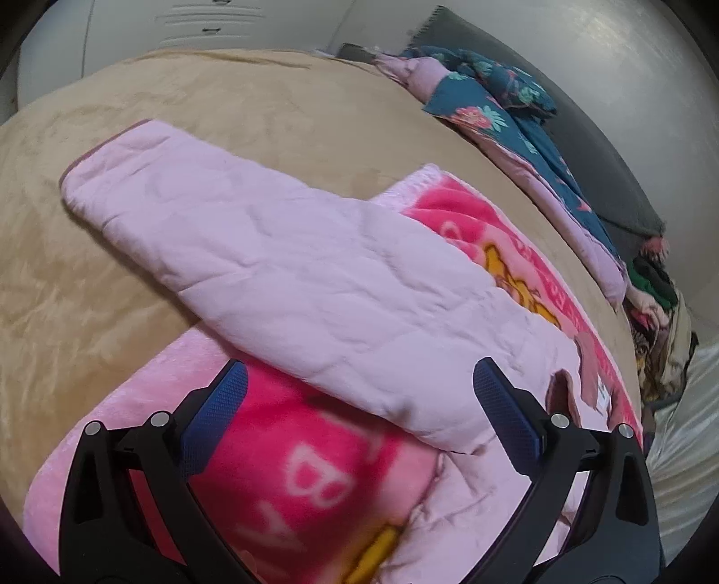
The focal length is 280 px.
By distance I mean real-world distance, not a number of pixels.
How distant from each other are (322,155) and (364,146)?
0.110m

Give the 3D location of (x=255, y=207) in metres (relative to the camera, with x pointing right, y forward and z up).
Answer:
(-0.078, 0.191, 0.060)

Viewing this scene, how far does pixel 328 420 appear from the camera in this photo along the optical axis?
0.492 feet

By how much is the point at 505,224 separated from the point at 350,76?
689mm

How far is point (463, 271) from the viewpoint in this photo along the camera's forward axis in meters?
0.237

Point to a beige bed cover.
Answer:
[135, 112]

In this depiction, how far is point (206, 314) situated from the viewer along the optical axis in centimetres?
14.2

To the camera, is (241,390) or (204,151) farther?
(204,151)

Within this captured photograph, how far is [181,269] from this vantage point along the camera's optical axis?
143 millimetres

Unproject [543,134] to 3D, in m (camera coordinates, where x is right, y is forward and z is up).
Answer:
(0.832, 0.904, 0.688)

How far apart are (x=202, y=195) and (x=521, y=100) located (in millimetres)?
1232

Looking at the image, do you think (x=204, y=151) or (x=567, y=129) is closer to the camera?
(x=204, y=151)

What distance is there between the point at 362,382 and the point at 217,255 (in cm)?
11.4

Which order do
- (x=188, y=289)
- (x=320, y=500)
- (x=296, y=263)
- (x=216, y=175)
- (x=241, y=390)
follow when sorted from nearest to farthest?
(x=241, y=390), (x=320, y=500), (x=188, y=289), (x=296, y=263), (x=216, y=175)

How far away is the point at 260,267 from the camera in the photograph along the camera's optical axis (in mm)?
161

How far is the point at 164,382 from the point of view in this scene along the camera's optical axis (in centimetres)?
12.4

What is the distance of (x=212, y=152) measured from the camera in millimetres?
218

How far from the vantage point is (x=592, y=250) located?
809 mm
